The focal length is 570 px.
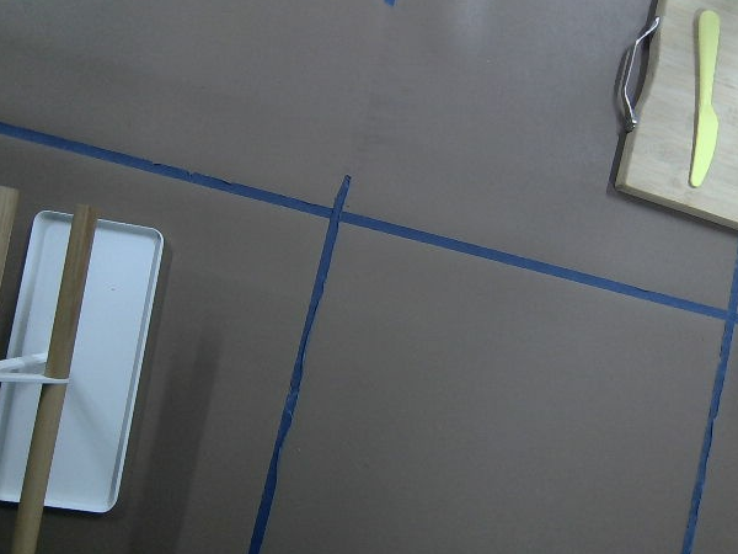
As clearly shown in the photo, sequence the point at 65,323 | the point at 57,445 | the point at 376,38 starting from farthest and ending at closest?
the point at 376,38 > the point at 57,445 > the point at 65,323

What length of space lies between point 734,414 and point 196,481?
512 millimetres

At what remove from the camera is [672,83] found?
55.4 centimetres

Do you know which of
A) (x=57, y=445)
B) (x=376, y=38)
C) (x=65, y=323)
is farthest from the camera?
(x=376, y=38)

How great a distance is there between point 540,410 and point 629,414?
0.088m

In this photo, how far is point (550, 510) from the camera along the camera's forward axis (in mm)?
525

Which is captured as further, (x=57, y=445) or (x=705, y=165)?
(x=705, y=165)

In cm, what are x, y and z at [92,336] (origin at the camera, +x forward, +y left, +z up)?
(48.7, 23.5, -5.1)

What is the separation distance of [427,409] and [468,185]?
211 millimetres

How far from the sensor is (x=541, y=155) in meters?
0.549

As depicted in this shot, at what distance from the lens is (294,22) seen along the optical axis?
0.529 m

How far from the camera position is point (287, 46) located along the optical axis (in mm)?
527

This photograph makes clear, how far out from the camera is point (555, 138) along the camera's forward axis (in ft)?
1.812

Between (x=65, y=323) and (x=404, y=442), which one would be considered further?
(x=404, y=442)

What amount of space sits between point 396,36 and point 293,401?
351 millimetres

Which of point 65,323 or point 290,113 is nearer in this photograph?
point 65,323

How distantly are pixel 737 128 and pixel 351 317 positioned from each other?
42.0 centimetres

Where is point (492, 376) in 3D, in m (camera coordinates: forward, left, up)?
(0.528, -0.114, -0.092)

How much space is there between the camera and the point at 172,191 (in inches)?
19.90

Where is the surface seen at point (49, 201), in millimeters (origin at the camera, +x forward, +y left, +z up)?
(493, 274, 65)

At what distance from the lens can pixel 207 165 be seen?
51.1cm

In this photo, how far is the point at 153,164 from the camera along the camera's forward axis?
50.5 cm

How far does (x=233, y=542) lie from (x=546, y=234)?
396mm
